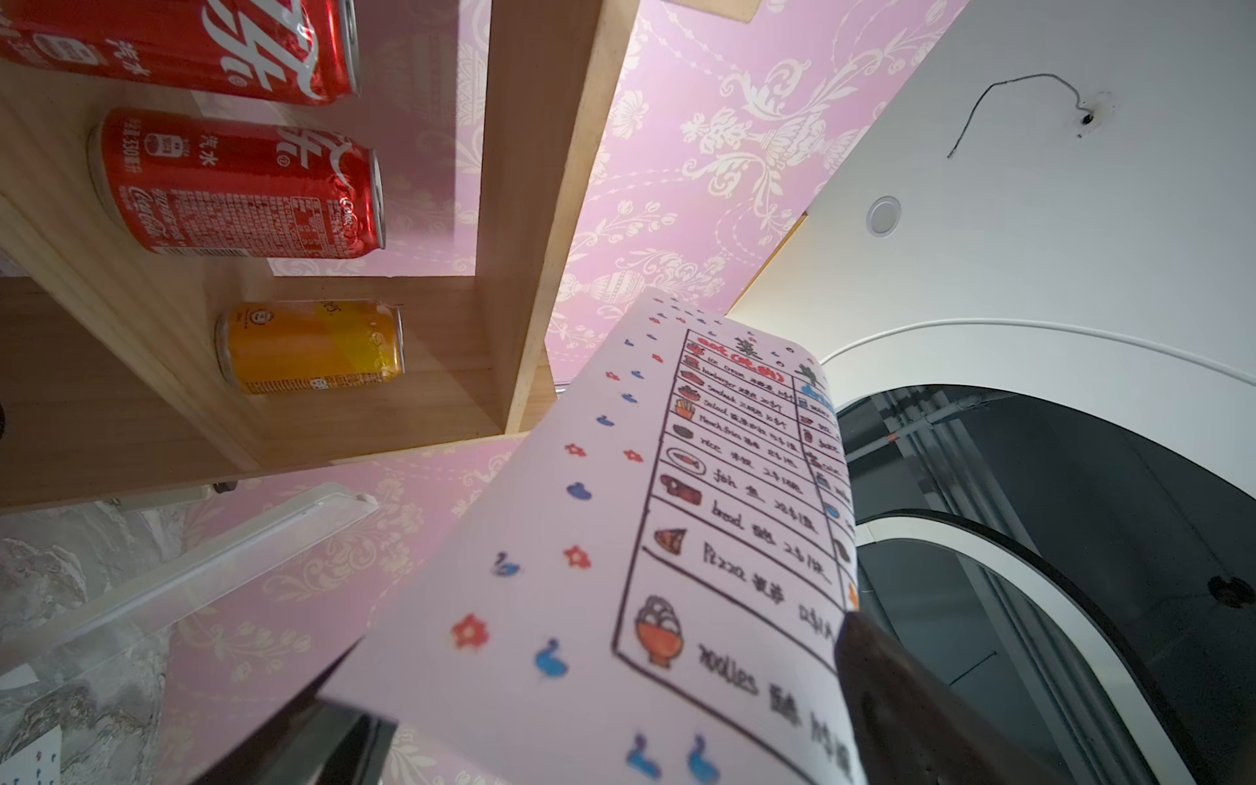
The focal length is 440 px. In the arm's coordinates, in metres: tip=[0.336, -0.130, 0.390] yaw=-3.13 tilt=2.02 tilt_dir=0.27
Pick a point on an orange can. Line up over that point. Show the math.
Orange can: pixel (303, 345)
Spot straight below the gripper: (598, 644)
Error right in the image ≈ -0.316 m
Error up in the image ≈ -0.024 m (measured parallel to the ground, though from here the point appears above the landing spot)
Image right, in the arm's axes = (cos(yaw), sin(yaw)) = (cos(-3.13), sin(-3.13)) = (-1.000, -0.012)
Image up, in the arm's axes = (-sin(yaw), cos(yaw)) = (0.012, -1.000)
Move = error right · image right + error up · image up = -0.316 · (-1.000, -0.012) + (-0.024) · (0.012, -1.000) = (0.316, 0.028) m
Target = tip + move = (0.336, -0.130) + (0.316, 0.028) = (0.652, -0.102) m
Length of the move = √(0.316² + 0.028²) = 0.317 m
Already lined up (within 0.02 m)? 0.317 ≥ 0.02, so no
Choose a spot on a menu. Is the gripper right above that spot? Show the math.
Menu: pixel (608, 639)
Spot straight below the gripper: (598, 644)
Error right in the image ≈ 0.000 m
Error up in the image ≈ 0.000 m
Image right, in the arm's axes = (cos(yaw), sin(yaw)) = (cos(-3.13), sin(-3.13)) = (-1.000, -0.012)
Image up, in the arm's axes = (-sin(yaw), cos(yaw)) = (0.012, -1.000)
Move = error right · image right + error up · image up = 0.000 · (-1.000, -0.012) + 0.000 · (0.012, -1.000) = (0.000, 0.000) m
Target = tip + move = (0.336, -0.130) + (0.000, 0.000) = (0.336, -0.130) m
Length of the move = √(0.000² + 0.000²) = 0.000 m
Lined up (within 0.02 m)? 0.000 < 0.02, so yes
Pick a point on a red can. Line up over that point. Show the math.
Red can: pixel (211, 186)
Spot straight below the gripper: (598, 644)
Error right in the image ≈ -0.219 m
Error up in the image ≈ -0.110 m (measured parallel to the ground, though from here the point appears above the landing spot)
Image right, in the arm's axes = (cos(yaw), sin(yaw)) = (cos(-3.13), sin(-3.13)) = (-1.000, -0.012)
Image up, in the arm's axes = (-sin(yaw), cos(yaw)) = (0.012, -1.000)
Move = error right · image right + error up · image up = -0.219 · (-1.000, -0.012) + (-0.110) · (0.012, -1.000) = (0.218, 0.113) m
Target = tip + move = (0.336, -0.130) + (0.218, 0.113) = (0.554, -0.017) m
Length of the move = √(0.218² + 0.113²) = 0.246 m
Already lined up (within 0.02 m)? 0.246 ≥ 0.02, so no
